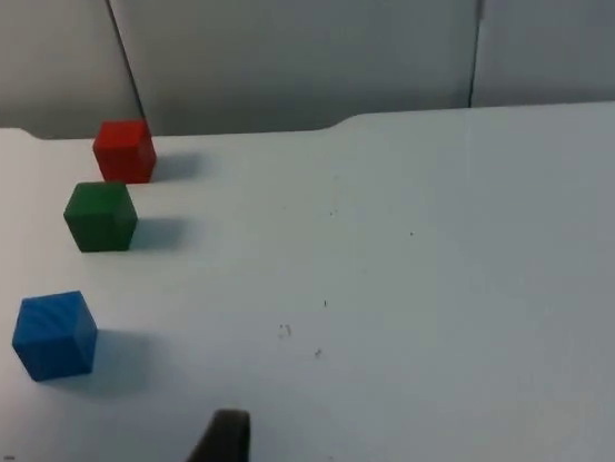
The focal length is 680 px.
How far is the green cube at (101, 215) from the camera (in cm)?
68.0
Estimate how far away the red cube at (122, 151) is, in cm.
74.6
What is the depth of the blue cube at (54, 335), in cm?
56.0
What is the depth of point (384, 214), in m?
0.669
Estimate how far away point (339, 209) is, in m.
0.683
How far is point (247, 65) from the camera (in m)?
0.816
